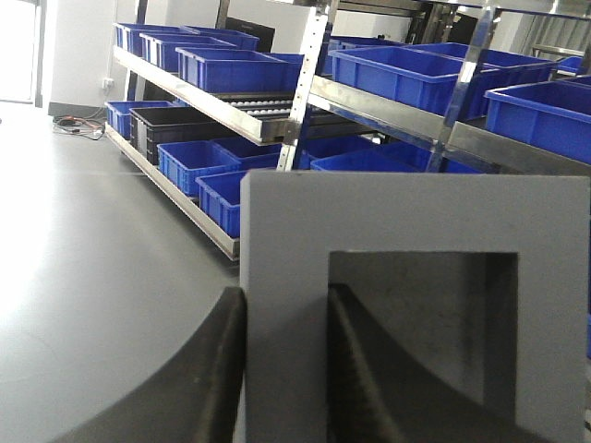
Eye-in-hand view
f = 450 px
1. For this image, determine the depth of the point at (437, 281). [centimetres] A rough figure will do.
13
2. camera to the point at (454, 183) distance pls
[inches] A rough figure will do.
4
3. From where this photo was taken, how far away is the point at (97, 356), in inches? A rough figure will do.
50
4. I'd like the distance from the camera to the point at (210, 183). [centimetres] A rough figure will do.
174
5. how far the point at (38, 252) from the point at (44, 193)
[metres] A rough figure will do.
0.48
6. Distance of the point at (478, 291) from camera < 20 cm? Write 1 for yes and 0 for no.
1
